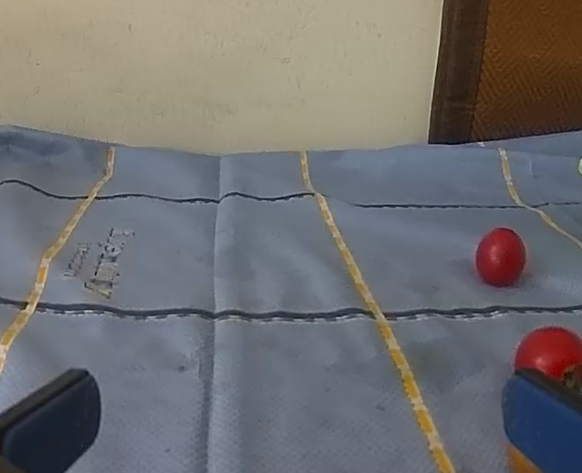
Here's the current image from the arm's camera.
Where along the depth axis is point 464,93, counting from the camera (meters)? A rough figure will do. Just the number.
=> 0.51
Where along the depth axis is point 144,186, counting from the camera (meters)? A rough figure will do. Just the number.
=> 0.45
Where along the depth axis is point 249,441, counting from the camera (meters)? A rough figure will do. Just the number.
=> 0.20
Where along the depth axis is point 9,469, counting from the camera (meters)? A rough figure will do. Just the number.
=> 0.08
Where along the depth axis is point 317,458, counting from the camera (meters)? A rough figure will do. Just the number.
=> 0.20
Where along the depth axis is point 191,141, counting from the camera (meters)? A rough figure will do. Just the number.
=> 0.53
